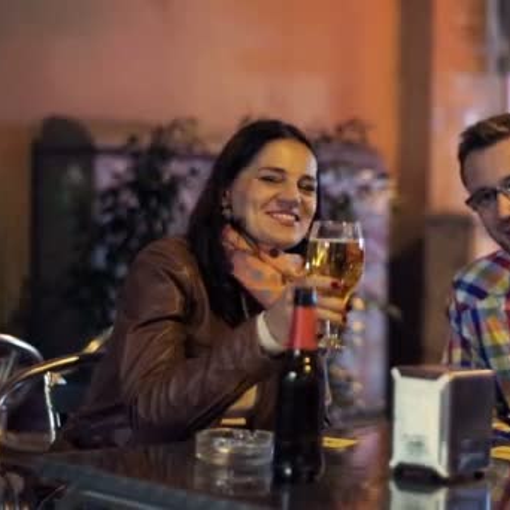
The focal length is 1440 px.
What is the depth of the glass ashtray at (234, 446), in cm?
209.8
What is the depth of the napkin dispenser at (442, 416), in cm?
198.8
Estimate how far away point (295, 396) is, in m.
1.980
